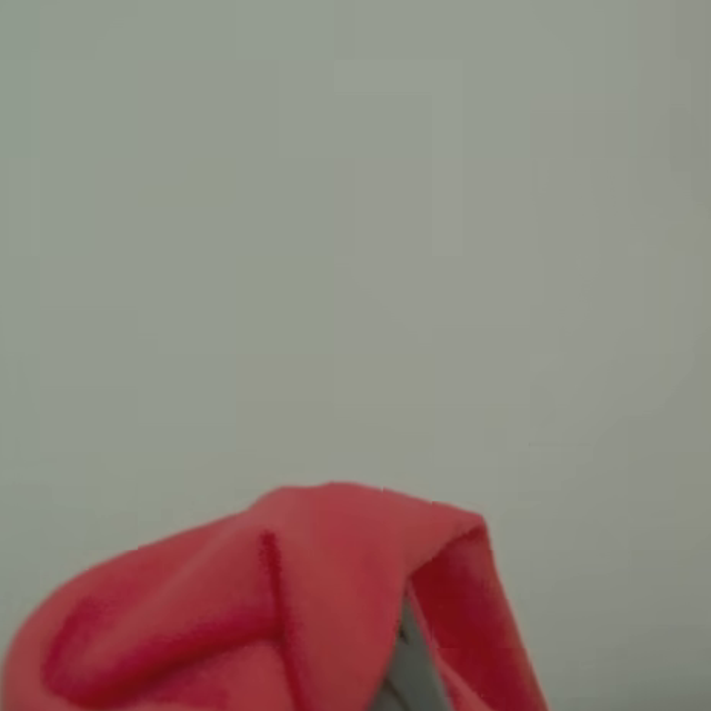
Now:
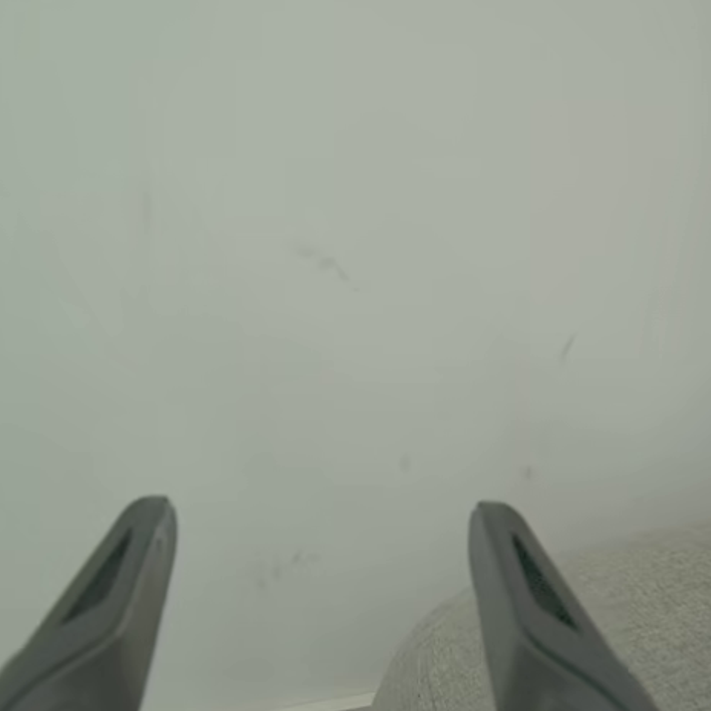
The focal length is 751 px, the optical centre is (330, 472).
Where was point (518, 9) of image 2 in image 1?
[88, 415]
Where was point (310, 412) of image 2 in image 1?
out of view
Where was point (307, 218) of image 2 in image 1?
out of view
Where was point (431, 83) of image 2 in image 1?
out of view
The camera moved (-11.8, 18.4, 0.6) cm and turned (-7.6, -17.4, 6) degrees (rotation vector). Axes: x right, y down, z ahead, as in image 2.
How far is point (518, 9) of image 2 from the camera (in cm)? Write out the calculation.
Match in image 1: (88, 415)
Lens distortion: small
Corrected for the turn = (88, 415) rotated by (7.6, 17.4, -6) degrees = (312, 331)
Disparity in y = 331 − 9 = 322 px
Pixels from centre = 331 − 472 = -141 px
Depth = (focal length × move down − pixels from centre × move ahead) / disparity = (751 × 18.4 − (-141) × 0.6) / 322 = (13818.4 − (-84.6)) / 322 = 13903 / 322 = 43.2 cm
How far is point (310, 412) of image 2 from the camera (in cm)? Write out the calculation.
Match in image 1: out of view, so can't triangulate
Estimated depth ≈ 51.6 cm
